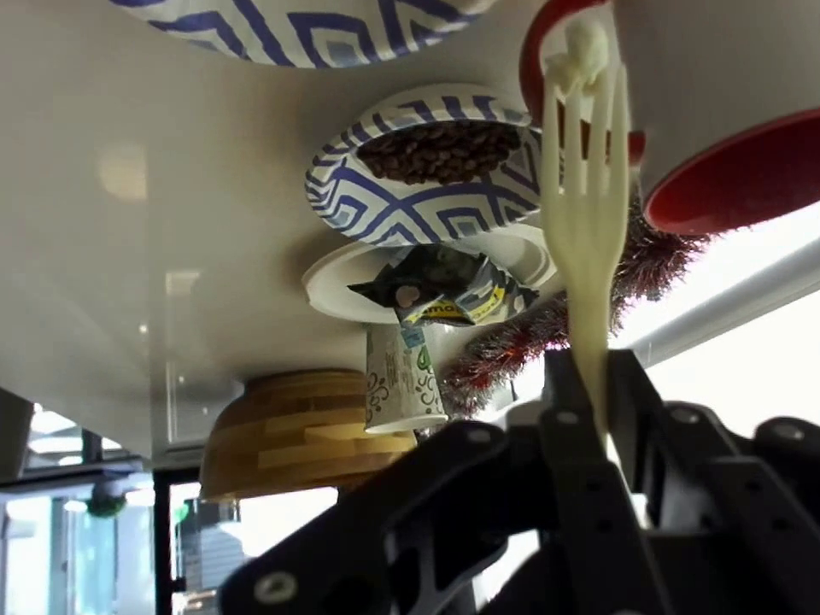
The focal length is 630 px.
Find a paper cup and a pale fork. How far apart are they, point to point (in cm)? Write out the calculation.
Paper cup: pixel (398, 384), depth ~ 63.4 cm
Pale fork: pixel (587, 225), depth ~ 17.3 cm
Offset in the image plane ~ 15.0 cm
Depth offset = 63.4 - 17.3 = 46.1 cm
Total distance = sqrt(offset in the image plane**2 + depth offset**2) = sqrt(15.0**2 + 46.1**2) = 48.5 cm
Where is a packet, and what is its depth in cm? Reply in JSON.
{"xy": [443, 285], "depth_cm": 44.8}
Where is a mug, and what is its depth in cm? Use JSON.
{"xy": [750, 78], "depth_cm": 19.5}
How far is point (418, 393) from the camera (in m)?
0.638
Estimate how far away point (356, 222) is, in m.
0.375
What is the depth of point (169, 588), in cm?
142.0
